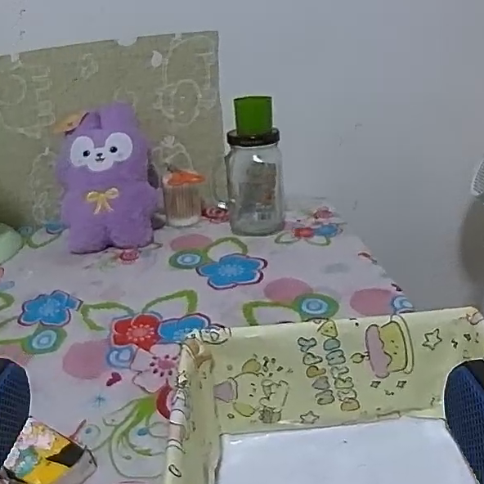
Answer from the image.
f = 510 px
A mislabeled point sits on the green lid although it was supposed to mark the purple plush. Is the mistake an offset to the left or right?
[A] left [B] right
Answer: [B]
In this photo, which way should my eyes move to go from the purple plush to the green lid, left or right?
[A] left [B] right
Answer: [B]
Picture a shutter sliding up over the image from the bottom. Which gets covered first: the purple plush or the green lid?
[A] the green lid [B] the purple plush
Answer: [B]
